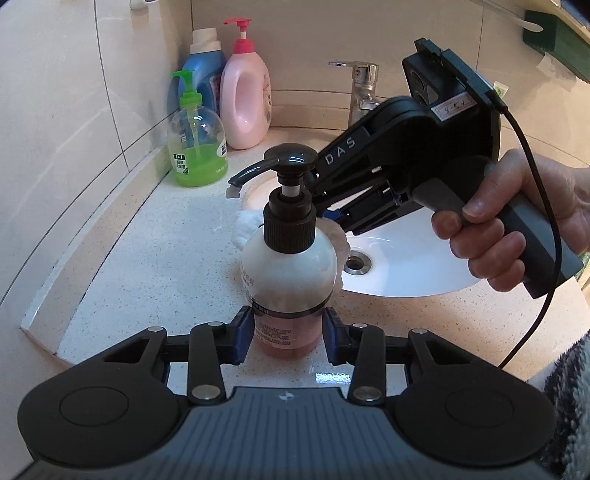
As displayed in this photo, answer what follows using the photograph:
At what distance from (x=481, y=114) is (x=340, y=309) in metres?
0.19

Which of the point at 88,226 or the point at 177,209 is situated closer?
the point at 88,226

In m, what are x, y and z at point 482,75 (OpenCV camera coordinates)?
(0.425, -0.374, 0.402)

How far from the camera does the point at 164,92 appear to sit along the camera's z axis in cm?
37.7

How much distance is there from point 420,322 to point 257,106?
0.40m

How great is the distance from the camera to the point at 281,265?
5.02 inches

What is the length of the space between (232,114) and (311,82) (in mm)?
207

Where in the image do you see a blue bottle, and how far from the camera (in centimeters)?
(203,66), 36.8 centimeters

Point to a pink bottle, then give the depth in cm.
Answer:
(245,100), 40.1 cm

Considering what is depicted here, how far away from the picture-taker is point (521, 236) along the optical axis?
11.4 centimetres

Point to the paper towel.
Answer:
(242, 229)

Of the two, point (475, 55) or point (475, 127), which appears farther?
point (475, 55)

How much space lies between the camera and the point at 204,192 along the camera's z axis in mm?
366

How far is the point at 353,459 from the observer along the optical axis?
0.129 ft

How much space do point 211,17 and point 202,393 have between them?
1.983 ft

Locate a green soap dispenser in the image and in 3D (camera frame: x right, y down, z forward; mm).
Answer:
(195, 147), at (-125, -132, 339)

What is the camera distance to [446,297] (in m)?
0.24

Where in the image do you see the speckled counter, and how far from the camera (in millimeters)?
(165,280), 255 millimeters

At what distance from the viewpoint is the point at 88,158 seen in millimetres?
238

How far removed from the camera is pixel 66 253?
8.42 inches

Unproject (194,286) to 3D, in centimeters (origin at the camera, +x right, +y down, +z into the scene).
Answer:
(-8.9, 3.8, 25.0)

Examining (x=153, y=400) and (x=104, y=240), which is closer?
(x=153, y=400)

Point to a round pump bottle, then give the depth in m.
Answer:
(290, 264), 0.127 m
